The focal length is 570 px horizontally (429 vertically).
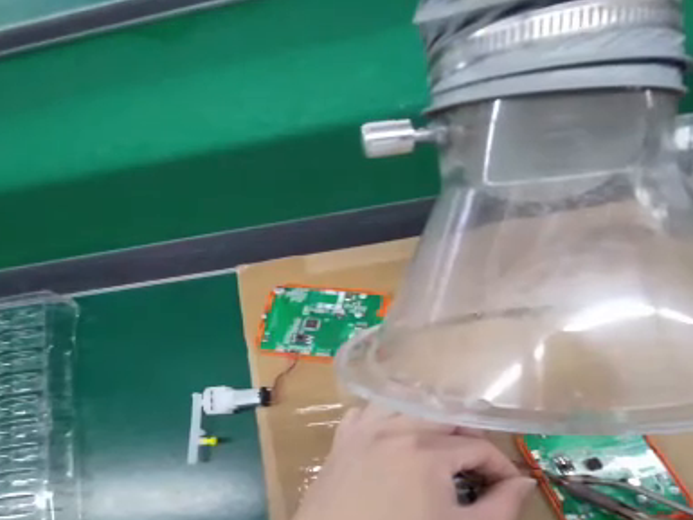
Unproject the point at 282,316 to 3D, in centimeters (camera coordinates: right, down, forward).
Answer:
(-4.0, 4.6, 35.1)

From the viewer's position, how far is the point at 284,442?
0.314 metres

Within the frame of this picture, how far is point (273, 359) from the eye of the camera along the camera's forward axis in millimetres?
339

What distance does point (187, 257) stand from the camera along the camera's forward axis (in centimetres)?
41.2

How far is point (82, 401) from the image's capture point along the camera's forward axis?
368 mm

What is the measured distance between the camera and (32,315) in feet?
1.274

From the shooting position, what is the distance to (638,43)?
177mm

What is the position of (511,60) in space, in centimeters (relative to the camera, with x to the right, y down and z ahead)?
(4.6, -7.3, 18.1)

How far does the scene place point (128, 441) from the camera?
343mm

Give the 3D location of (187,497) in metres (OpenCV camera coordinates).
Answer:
(-0.097, 0.189, 0.316)

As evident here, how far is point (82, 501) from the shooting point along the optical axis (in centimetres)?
32.6

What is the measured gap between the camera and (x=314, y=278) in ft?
1.199
